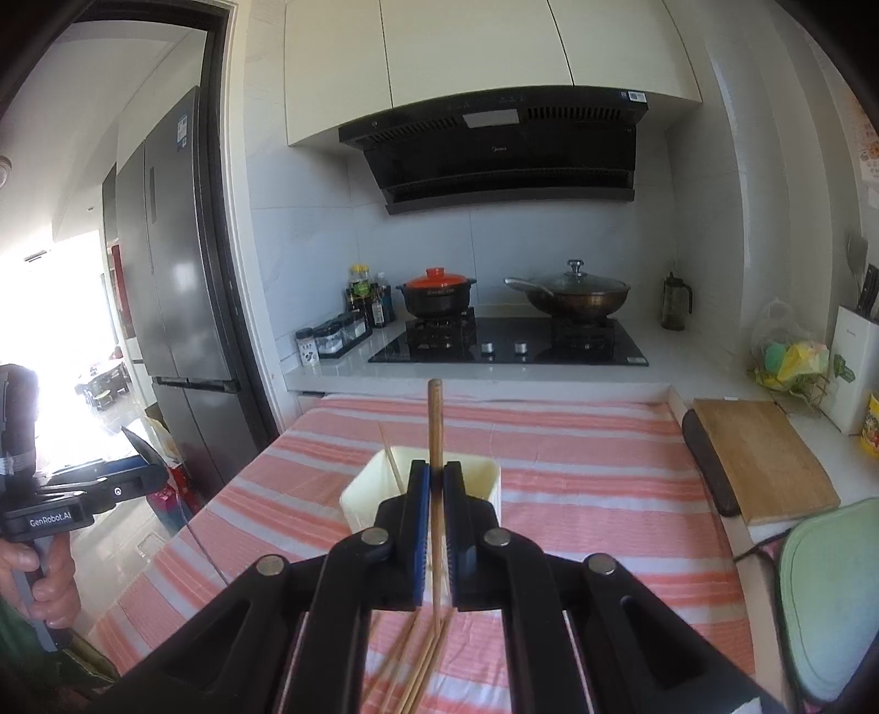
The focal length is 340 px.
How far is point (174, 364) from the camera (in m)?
1.081
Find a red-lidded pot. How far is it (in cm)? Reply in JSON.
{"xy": [438, 293], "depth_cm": 95.5}
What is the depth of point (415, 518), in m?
0.083
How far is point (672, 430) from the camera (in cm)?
54.8
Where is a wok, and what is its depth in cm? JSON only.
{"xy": [569, 293], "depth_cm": 77.7}
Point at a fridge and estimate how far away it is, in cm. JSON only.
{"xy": [170, 284], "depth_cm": 90.9}
